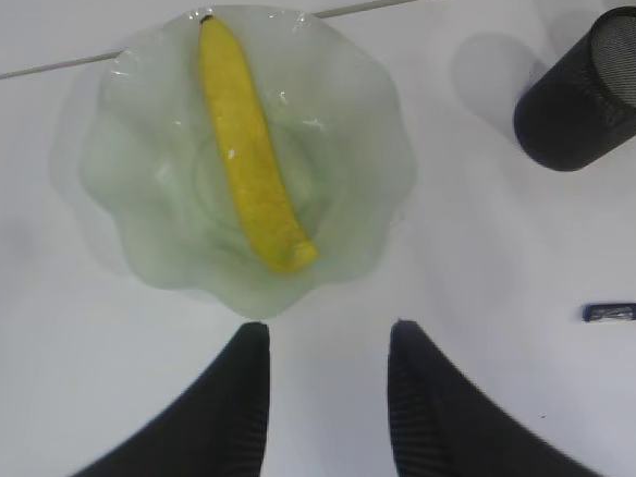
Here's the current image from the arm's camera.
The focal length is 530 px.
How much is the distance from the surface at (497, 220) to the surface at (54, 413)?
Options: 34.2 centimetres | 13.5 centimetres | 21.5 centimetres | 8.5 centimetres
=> 34.2 centimetres
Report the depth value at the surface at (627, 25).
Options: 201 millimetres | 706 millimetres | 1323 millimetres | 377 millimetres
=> 377 millimetres
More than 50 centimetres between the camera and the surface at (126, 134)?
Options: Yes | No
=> No
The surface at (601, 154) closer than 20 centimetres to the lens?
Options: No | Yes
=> No
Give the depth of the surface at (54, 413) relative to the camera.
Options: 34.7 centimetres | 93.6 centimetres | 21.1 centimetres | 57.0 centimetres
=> 34.7 centimetres
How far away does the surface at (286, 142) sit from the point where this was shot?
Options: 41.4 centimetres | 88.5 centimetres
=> 41.4 centimetres
